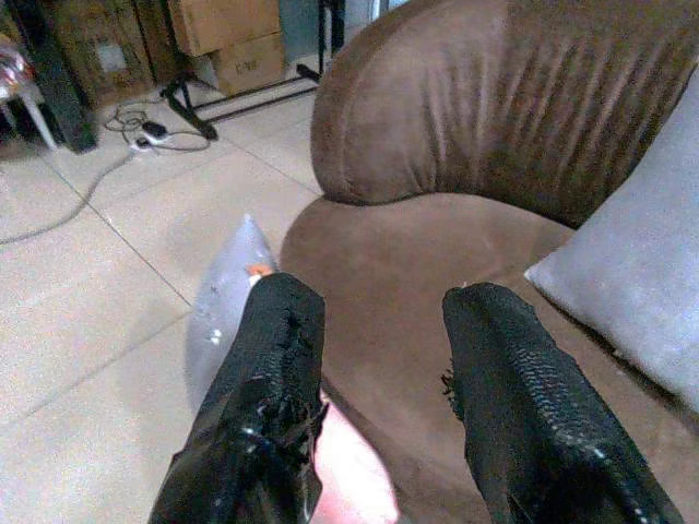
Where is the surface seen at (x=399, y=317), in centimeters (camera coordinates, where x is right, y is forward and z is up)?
(6.7, 60.9, -8.0)

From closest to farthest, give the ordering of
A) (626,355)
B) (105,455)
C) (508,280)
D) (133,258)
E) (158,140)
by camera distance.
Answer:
1. (626,355)
2. (508,280)
3. (105,455)
4. (133,258)
5. (158,140)

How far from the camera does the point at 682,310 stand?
48.6cm

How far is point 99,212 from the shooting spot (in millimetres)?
1366

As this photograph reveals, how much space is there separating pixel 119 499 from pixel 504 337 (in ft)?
3.137

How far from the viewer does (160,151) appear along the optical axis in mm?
1611

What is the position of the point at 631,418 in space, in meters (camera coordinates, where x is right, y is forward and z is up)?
(0.332, 0.520, -0.187)

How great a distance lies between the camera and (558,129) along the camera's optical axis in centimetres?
74.5

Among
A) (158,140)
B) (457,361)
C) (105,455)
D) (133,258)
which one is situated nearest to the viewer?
(457,361)

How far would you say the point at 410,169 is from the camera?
0.805m

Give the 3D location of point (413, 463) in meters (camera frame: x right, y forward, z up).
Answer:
(0.076, 0.529, -0.244)

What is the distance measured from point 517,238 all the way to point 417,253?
7.42 inches

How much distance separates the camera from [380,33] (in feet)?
2.395

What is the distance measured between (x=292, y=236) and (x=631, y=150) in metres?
0.573

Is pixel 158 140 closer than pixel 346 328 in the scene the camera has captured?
No

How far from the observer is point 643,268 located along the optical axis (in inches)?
20.27

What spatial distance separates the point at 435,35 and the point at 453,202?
290 millimetres

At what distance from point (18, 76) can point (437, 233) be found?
1.443m

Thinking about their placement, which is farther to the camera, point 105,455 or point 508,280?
point 105,455

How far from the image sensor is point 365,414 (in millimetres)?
561

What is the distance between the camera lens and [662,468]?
491 mm

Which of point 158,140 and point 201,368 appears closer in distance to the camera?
point 201,368

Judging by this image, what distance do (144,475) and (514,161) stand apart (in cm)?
90.5
